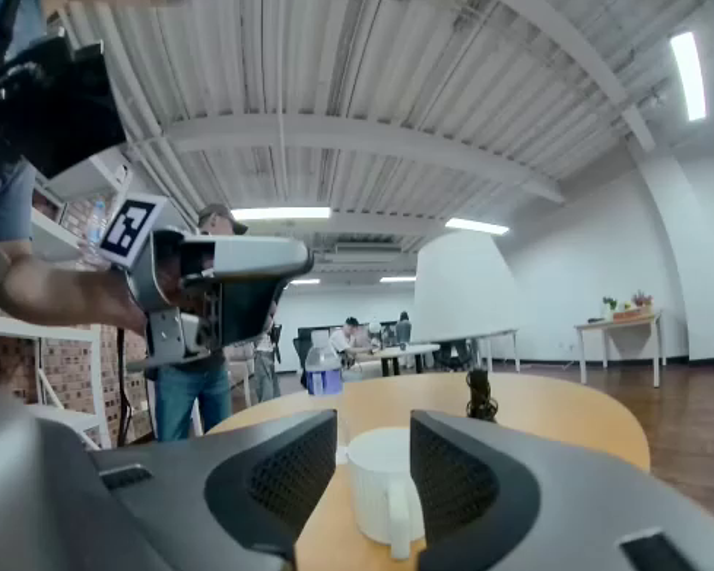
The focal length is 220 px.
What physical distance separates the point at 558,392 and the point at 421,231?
3580mm

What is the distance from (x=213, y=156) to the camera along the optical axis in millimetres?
2078

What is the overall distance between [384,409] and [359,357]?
1941 millimetres

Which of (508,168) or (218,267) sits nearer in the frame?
(218,267)

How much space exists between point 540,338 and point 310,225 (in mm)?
4362

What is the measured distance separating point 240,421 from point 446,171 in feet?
10.52

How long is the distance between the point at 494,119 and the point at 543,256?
8.129 feet

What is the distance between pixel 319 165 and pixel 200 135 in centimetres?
131.8

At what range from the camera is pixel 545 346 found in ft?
9.82

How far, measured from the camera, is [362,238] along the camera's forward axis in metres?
4.49

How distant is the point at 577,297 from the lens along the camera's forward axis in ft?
8.08

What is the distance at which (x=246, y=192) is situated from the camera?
276.9cm

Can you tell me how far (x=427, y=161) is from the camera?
2.09 m

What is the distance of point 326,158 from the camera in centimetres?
237.7

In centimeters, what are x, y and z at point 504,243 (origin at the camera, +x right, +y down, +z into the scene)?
(288.3, -87.7, 380.2)

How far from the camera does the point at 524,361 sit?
3375mm

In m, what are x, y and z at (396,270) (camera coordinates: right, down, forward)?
(0.923, -0.349, 5.129)

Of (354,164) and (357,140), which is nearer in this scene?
(357,140)

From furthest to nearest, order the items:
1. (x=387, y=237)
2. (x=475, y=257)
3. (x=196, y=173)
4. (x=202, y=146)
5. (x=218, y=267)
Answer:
1. (x=387, y=237)
2. (x=196, y=173)
3. (x=202, y=146)
4. (x=475, y=257)
5. (x=218, y=267)

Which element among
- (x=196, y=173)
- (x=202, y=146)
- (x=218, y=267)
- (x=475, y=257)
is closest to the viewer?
(x=218, y=267)

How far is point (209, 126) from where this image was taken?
156.0 centimetres

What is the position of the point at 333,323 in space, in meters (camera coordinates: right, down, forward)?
(-0.525, 0.842, 4.844)

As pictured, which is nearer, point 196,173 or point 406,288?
point 196,173
